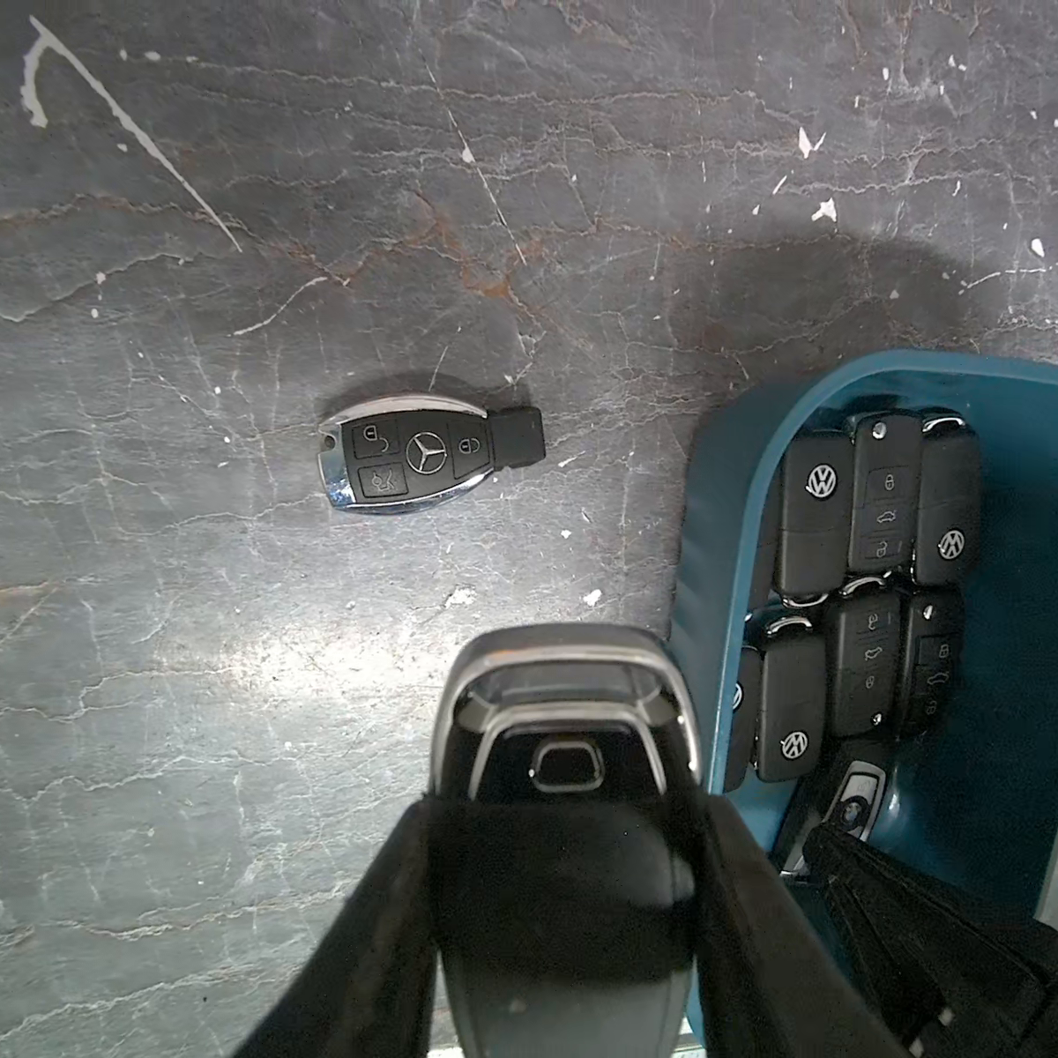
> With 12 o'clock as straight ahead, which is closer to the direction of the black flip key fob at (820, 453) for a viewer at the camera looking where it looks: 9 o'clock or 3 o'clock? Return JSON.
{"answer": "3 o'clock"}
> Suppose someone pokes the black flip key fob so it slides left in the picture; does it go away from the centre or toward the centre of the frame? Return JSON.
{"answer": "toward the centre"}
